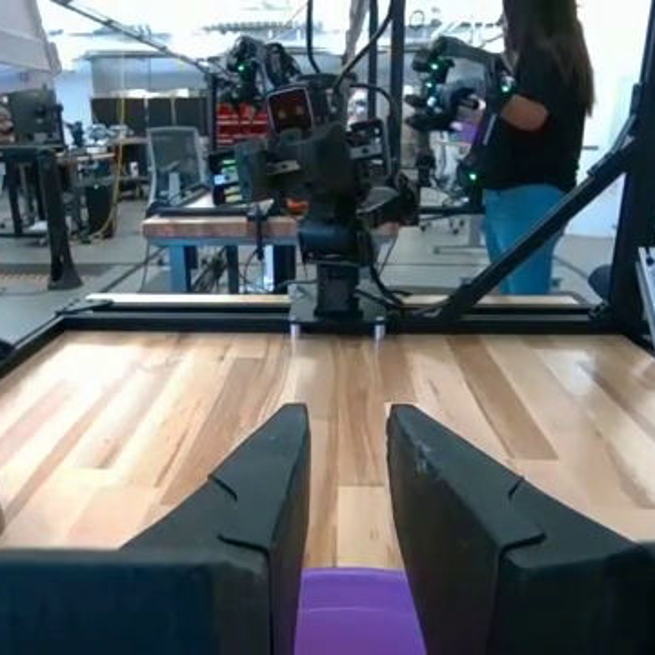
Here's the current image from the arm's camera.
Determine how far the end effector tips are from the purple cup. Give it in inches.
4.1 inches.

